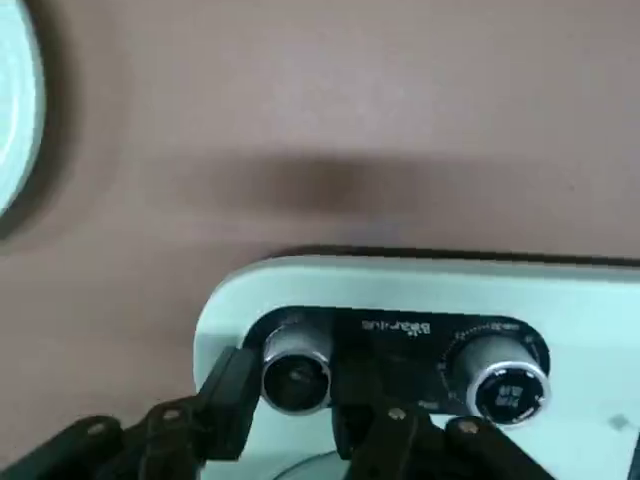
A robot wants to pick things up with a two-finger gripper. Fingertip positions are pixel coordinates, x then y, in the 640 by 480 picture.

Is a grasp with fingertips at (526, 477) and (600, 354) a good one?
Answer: No

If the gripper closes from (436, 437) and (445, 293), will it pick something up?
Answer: No

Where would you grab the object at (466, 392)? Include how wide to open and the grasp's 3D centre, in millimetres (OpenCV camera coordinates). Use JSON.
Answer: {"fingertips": [[431, 403], [551, 337]], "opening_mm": 57, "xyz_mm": [71, 54, 164]}

